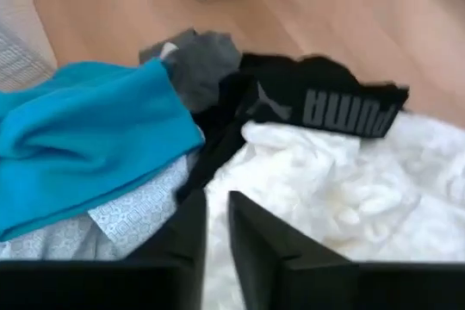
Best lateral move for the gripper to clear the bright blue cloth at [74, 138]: right.
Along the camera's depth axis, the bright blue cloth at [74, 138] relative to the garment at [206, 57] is closer.
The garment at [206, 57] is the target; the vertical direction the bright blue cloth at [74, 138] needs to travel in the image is up.
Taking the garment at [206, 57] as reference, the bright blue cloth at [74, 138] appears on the left side in the photo.
